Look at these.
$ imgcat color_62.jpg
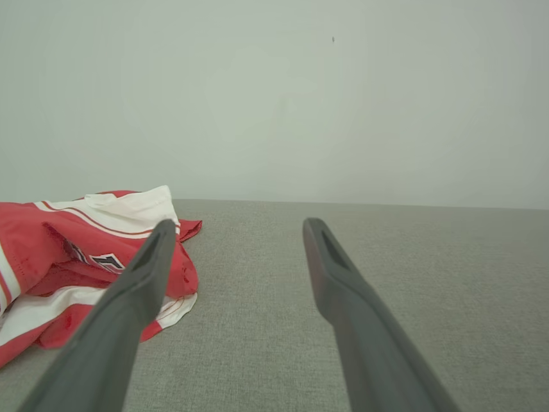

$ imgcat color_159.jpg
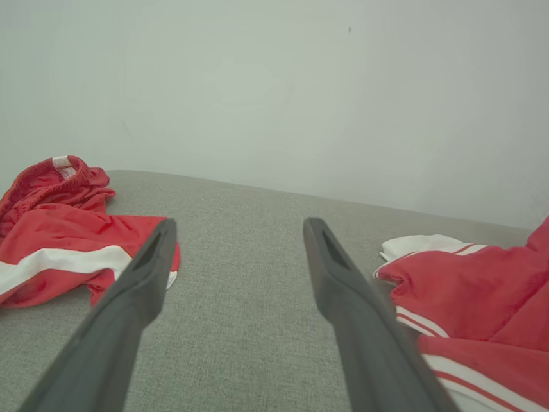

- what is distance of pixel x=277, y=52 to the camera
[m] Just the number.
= 0.558
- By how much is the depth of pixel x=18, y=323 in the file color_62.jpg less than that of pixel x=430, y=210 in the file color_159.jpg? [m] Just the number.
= 0.457
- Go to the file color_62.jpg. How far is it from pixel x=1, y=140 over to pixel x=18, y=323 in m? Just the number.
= 0.619
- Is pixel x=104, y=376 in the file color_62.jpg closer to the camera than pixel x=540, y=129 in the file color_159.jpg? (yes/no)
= yes
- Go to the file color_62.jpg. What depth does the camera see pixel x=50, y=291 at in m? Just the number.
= 0.237
